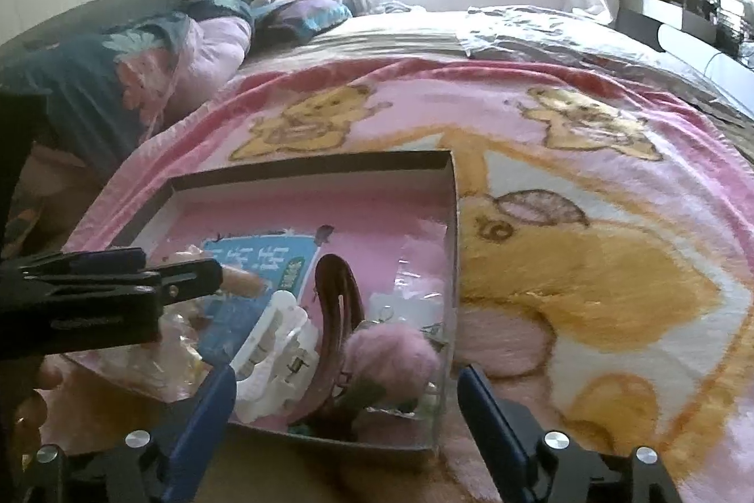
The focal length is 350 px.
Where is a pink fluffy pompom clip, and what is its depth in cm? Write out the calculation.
Location: (389, 355)
Edges: (349, 337), (428, 381)
Size in the image = √((428 - 349)² + (381 - 337)²) = 90 px
Actual size ≈ 3.8 cm
Depth = focal length × actual size / size in the image = 350 × 3.8 / 90 = 14.8 cm
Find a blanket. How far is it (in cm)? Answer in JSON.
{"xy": [632, 286], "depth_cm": 18.0}
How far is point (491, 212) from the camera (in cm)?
25.7
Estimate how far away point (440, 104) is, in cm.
40.6
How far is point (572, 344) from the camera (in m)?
0.169
